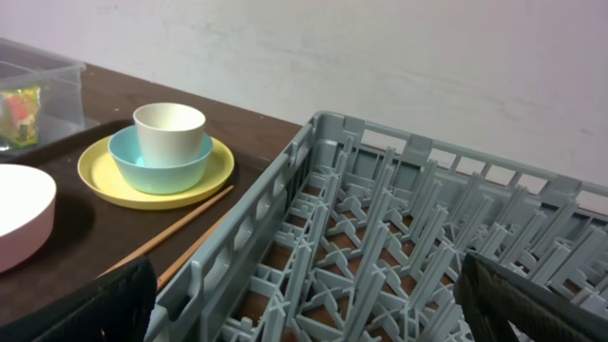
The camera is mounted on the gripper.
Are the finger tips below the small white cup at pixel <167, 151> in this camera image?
yes
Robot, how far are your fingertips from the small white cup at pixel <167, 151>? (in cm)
29 centimeters
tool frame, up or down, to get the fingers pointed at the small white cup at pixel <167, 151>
down
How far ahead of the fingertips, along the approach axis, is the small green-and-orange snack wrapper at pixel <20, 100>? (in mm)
286 millimeters
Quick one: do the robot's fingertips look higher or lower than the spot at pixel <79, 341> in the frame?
higher
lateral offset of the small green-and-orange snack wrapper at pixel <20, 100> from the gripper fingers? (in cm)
left by 33 centimeters
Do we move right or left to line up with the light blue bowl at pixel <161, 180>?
left
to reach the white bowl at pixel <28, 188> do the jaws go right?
no
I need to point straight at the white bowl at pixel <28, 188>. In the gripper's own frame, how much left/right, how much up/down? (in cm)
left by 26 centimeters / down by 7 centimeters
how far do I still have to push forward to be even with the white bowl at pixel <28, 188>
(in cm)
19 centimeters
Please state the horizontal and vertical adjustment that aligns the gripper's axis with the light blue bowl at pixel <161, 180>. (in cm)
left by 16 centimeters / down by 8 centimeters
